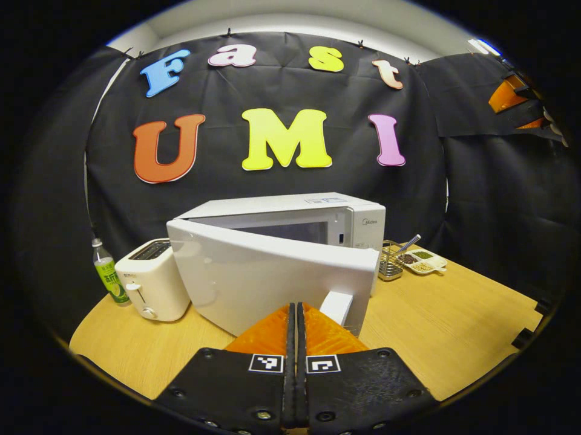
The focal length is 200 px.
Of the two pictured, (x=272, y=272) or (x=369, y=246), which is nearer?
(x=272, y=272)

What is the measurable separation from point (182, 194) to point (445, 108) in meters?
1.412

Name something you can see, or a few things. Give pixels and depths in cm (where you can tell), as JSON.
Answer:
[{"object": "white toaster", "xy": [150, 283], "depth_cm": 27.2}, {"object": "wire basket", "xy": [391, 267]}, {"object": "handle", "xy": [338, 305], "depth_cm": 13.3}, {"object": "wooden table", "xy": [449, 326]}, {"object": "green bottle", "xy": [106, 273]}, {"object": "white microwave", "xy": [305, 211], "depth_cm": 34.0}]

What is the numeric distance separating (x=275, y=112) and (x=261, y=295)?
2.435 feet

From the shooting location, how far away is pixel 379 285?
1.464 ft

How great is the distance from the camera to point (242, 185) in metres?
0.676

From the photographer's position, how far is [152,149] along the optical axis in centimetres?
55.2

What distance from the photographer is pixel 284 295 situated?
0.171m

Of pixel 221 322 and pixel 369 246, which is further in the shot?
pixel 369 246

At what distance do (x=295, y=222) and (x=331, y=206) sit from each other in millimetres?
77

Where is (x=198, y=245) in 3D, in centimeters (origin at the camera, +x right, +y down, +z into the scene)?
(-11.4, 3.9, 21.8)

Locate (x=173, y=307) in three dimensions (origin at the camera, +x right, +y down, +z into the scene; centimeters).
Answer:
(-24.6, 20.9, 30.4)

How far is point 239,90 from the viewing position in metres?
0.612

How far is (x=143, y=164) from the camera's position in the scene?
21.59 inches

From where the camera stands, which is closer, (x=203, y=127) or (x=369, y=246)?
(x=369, y=246)

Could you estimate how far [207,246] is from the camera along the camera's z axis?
208 millimetres

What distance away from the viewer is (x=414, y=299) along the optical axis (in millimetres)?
354

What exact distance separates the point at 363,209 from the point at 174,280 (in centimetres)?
41.5
